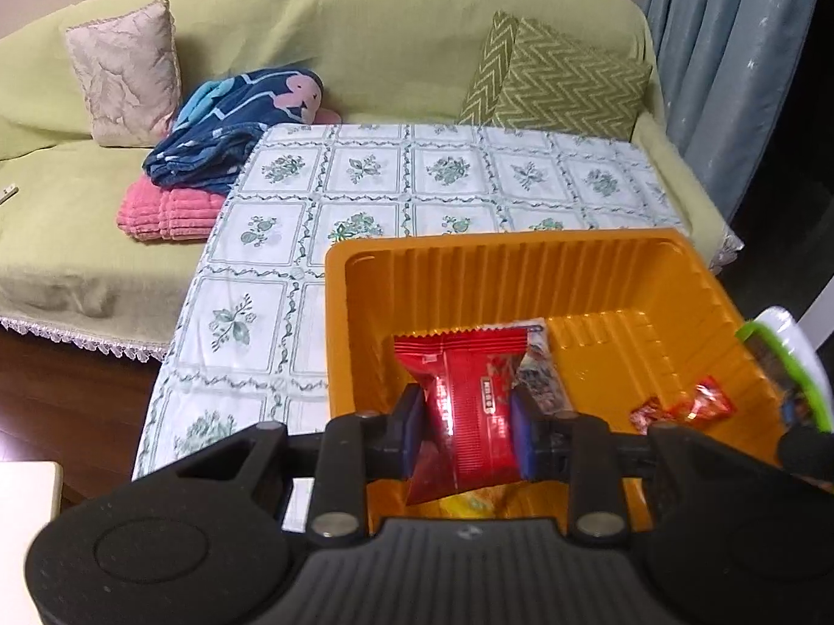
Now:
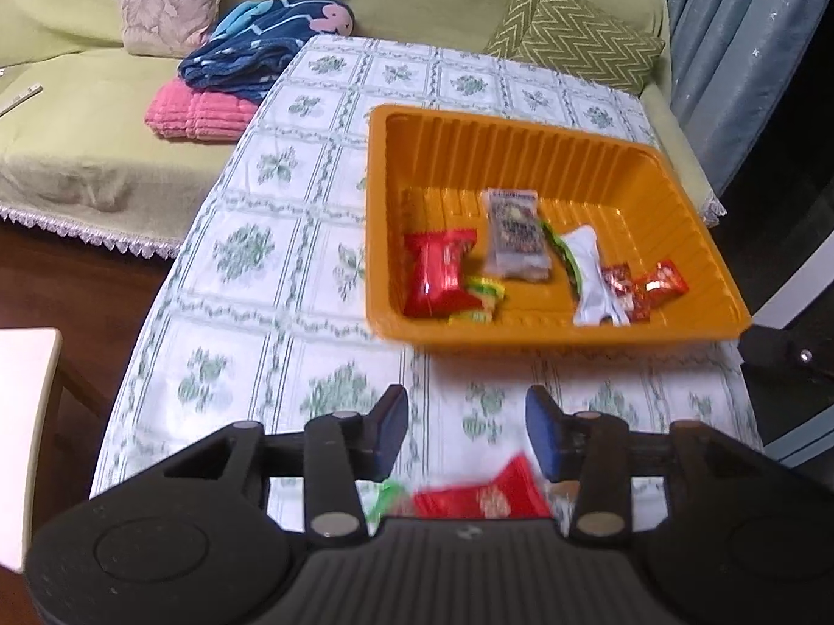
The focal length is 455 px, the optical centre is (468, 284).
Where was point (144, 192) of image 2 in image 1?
[128, 298]
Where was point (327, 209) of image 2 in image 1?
[296, 378]
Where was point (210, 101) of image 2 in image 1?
[180, 199]
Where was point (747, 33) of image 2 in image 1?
[738, 44]
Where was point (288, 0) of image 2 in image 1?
[250, 76]
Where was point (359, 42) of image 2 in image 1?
[318, 132]
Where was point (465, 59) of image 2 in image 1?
[440, 135]
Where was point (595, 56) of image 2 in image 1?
[582, 93]
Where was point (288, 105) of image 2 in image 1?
[241, 232]
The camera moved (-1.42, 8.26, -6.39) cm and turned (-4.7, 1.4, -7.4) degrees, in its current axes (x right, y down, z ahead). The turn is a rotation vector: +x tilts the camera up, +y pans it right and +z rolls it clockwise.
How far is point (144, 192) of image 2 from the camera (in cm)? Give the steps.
Match in image 1: (128, 298)
Lens distortion: too large to triangulate
Depth by eye ≈ 86.1 cm
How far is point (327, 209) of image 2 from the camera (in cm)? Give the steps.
Match in image 1: (296, 378)
Lens distortion: too large to triangulate
Depth by eye ≈ 34.3 cm
